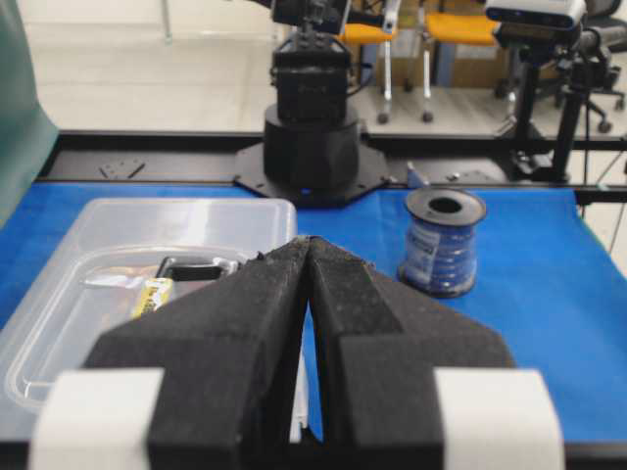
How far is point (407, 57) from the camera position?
3539 mm

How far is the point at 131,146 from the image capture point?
88.5 centimetres

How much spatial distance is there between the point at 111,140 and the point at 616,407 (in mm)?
870

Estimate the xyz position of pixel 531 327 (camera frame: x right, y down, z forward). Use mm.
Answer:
(38, 16, 104)

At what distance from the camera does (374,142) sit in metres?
0.880

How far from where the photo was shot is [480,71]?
142.07 inches

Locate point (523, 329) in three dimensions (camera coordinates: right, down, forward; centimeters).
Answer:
(3.8, 1.7, 10.7)

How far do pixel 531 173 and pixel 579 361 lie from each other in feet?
2.534

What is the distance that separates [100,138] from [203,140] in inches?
5.77

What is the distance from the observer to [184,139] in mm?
881

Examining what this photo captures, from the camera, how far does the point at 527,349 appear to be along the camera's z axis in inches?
4.18

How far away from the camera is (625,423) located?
87mm

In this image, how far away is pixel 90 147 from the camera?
88.9cm

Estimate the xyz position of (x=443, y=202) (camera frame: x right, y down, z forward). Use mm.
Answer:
(128, -26, 565)

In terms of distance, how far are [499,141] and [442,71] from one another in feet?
9.549

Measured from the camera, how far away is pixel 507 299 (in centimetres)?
11.4

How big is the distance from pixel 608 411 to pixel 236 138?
81.9 centimetres
